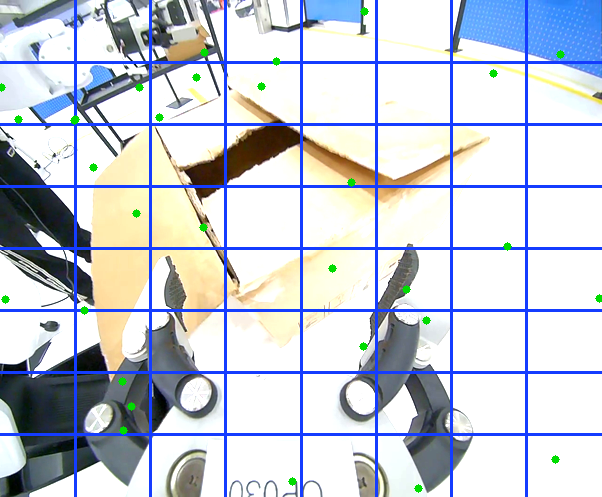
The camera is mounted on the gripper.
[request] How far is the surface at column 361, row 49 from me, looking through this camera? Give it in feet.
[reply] about 8.3 ft
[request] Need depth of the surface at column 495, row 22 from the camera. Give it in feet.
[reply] about 5.8 ft
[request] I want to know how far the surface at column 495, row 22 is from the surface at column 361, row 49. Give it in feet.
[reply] about 4.4 ft
